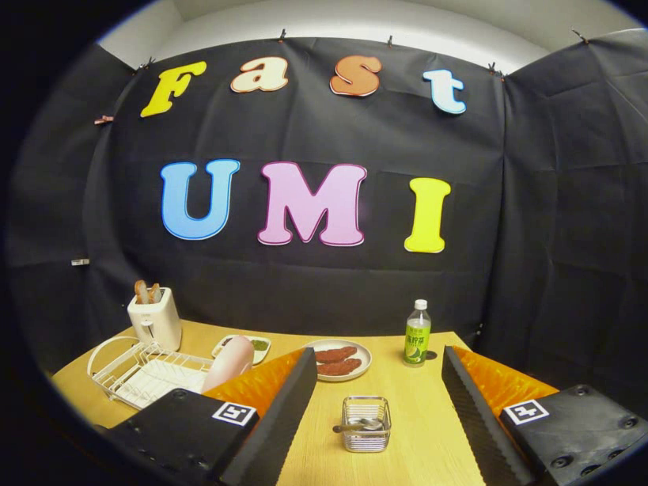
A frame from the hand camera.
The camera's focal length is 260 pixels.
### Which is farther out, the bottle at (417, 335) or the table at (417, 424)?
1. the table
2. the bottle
2

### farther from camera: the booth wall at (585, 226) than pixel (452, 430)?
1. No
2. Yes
2

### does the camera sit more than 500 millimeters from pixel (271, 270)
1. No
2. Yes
2

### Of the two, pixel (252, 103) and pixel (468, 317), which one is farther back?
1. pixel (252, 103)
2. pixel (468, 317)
2

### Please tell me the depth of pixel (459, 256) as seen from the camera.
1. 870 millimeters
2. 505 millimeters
1

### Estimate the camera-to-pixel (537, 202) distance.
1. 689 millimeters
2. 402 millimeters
1

